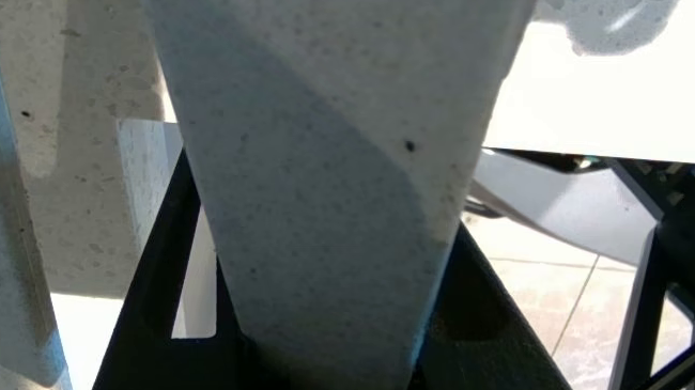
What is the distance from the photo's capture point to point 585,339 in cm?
166.6

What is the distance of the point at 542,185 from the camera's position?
3.471ft

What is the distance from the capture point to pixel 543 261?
153.9 centimetres

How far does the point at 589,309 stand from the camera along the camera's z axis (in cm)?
160.9

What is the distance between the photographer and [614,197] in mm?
1041

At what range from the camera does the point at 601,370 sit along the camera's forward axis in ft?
5.477

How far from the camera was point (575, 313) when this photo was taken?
1623 mm

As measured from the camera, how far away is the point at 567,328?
1655 millimetres
